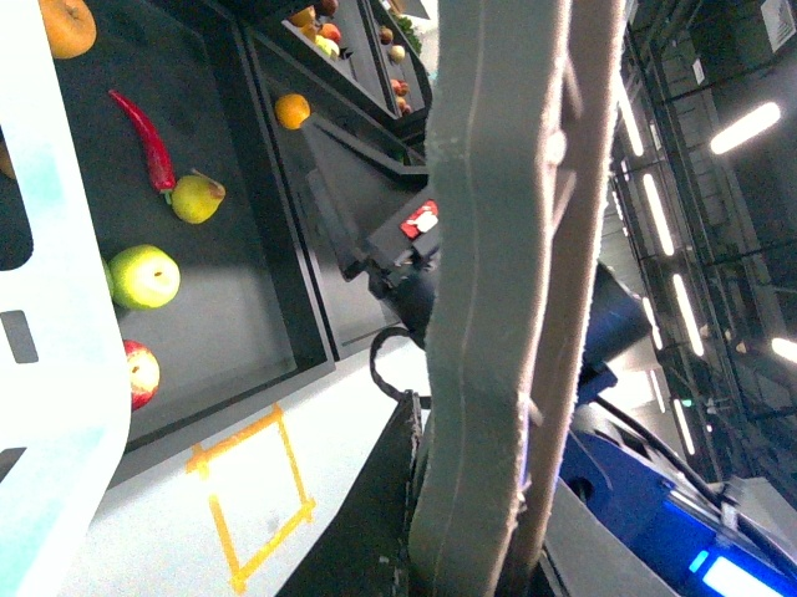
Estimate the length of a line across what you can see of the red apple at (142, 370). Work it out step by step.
Actual size ≈ 6.3 cm
Opposite edges: (139, 344), (147, 402)
Apparent size = √((147 − 139)² + (402 − 344)²) = 59 px
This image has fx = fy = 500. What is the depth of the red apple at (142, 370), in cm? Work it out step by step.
Depth = focal length × actual size / apparent size = 500 × 6.3 / 59 = 53.4 cm
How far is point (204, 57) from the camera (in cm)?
90.8
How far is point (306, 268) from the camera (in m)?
0.94
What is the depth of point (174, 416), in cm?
63.8
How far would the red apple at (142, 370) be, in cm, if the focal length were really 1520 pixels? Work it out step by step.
Depth = focal length × actual size / apparent size = 1520 × 6.3 / 59 = 162.3 cm
